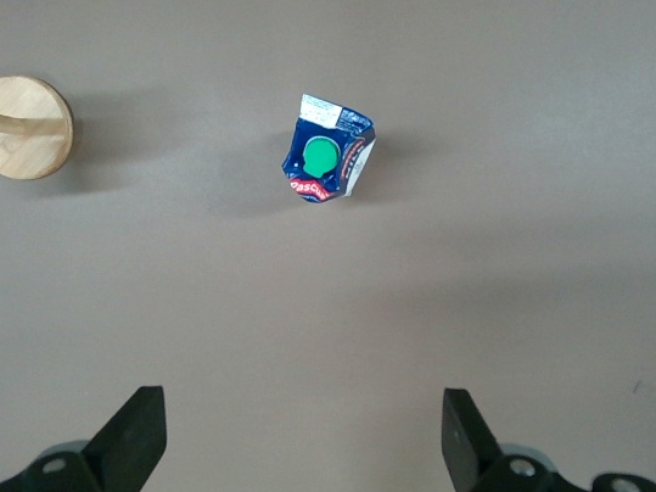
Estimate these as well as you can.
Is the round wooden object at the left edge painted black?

No, it's bare, light-coloured wood.

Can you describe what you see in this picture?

A small blue printed carton with a green cap and a round light-wood object rest on a plain greyish surface, with two dark gripper fingers at the bottom.

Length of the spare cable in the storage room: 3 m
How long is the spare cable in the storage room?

The spare cable is 3 m long.

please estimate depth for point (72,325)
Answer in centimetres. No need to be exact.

65 cm.

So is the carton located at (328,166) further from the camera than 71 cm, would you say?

No.

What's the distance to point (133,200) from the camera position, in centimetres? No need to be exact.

63 cm.

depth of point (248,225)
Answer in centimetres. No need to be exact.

63 cm.

